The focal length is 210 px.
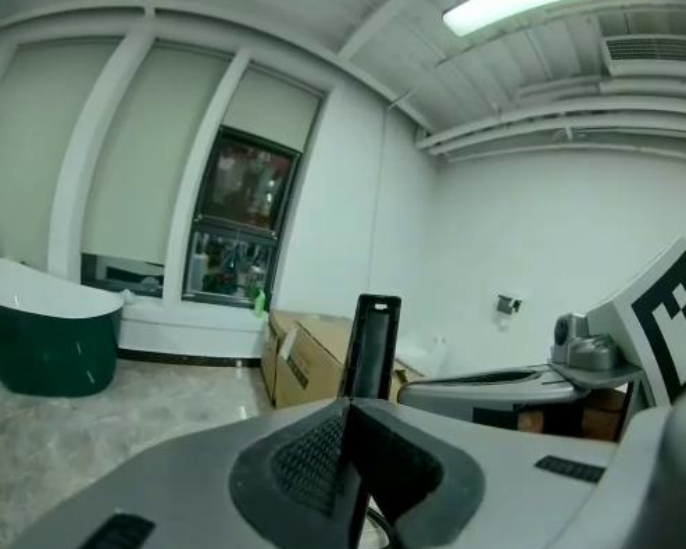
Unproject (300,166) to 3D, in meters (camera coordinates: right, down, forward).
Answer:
(-0.372, -0.961, 1.748)

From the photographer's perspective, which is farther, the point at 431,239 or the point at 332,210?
the point at 431,239

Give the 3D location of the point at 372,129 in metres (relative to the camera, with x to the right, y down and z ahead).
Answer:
(0.282, -1.419, 1.846)

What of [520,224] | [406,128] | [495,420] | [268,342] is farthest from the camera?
[406,128]

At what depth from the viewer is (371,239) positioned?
6.521ft

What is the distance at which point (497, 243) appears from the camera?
1.660 metres

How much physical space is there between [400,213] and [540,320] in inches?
63.81

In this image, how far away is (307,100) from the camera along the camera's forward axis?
1680 millimetres

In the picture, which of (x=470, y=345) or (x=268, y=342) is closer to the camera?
(x=268, y=342)

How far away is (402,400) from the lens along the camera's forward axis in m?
0.116

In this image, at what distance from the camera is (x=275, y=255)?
1868 mm

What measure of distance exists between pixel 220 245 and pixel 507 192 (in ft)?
8.668

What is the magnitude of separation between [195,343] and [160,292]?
1.875ft

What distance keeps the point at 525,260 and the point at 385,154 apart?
1.618 m

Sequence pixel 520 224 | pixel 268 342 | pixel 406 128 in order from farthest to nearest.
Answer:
pixel 406 128 → pixel 520 224 → pixel 268 342

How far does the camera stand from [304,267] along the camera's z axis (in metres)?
1.703

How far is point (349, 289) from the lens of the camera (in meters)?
1.933

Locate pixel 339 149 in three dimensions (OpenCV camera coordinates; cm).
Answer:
(-3.3, -109.6, 171.0)

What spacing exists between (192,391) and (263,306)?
0.840 m

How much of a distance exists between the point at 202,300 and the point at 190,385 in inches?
28.35

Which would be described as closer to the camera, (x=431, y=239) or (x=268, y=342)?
(x=268, y=342)

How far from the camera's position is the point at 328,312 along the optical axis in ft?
6.093

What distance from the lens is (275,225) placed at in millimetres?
1828
